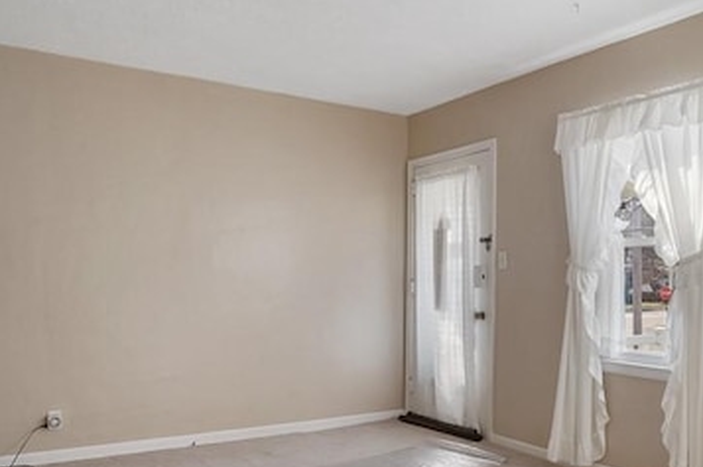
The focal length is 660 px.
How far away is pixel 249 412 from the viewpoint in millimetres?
4997

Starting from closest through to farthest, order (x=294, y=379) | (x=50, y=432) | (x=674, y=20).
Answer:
(x=674, y=20) → (x=50, y=432) → (x=294, y=379)

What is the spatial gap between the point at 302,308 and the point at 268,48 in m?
2.02

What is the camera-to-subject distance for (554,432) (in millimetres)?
3931

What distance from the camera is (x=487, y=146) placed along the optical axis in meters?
4.87

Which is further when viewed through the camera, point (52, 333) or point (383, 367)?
point (383, 367)

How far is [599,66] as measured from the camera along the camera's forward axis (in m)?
3.97

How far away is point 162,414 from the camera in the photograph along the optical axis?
4.70 meters

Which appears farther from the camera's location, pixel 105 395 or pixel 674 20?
pixel 105 395

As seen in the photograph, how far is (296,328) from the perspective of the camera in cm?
524

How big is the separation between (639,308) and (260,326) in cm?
277

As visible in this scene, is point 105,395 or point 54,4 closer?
point 54,4

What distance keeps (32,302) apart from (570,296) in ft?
11.2

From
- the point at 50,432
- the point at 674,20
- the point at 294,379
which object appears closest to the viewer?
the point at 674,20

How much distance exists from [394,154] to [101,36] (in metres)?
2.51

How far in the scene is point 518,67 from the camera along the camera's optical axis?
448 cm

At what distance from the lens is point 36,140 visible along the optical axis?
4.47 metres

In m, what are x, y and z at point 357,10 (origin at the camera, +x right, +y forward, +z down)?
(0.05, 3.64, -1.18)

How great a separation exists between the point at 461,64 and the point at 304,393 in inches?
109

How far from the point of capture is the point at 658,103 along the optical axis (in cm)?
349

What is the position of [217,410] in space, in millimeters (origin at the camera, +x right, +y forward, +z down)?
(-974, 4882, 1316)

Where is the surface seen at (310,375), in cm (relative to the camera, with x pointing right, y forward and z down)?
(-32, 525, 114)

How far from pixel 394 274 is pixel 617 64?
2616mm
